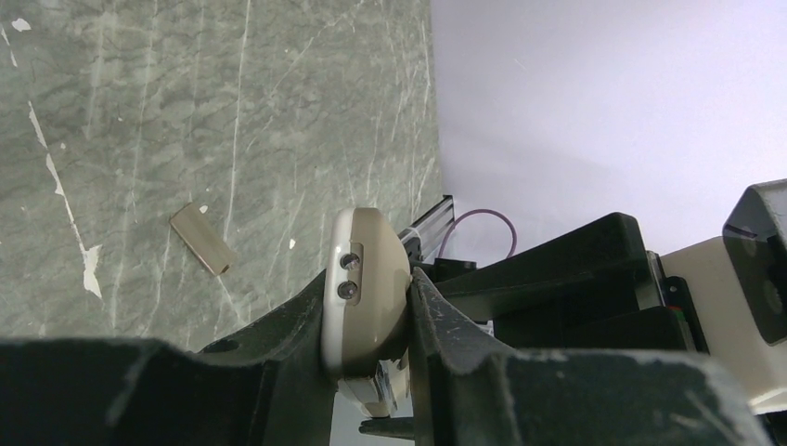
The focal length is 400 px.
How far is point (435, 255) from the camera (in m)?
0.755
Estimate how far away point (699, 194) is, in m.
0.613
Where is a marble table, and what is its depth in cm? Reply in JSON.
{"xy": [139, 111], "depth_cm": 25.7}
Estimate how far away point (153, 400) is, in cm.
3.5
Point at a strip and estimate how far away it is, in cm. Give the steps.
Position in the image: (200, 239)
Edge pixels: (191, 249), (215, 231)
Size in pixels = sqrt((215 - 191)^2 + (249 - 231)^2) = 30 px
True size: about 2.2 cm
Depth = focal length * true size / size in pixels = 400 * 2.2 / 30 = 29.3 cm
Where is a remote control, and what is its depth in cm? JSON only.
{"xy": [371, 316], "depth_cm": 10.3}
